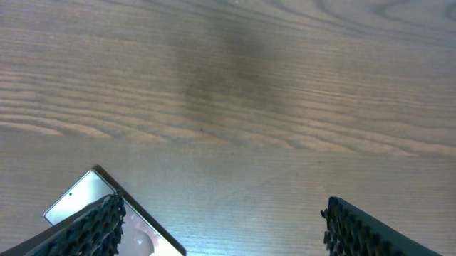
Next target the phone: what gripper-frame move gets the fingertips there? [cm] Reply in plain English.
Travel 9.9 cm left, 17.3 cm down and 11.8 cm forward.
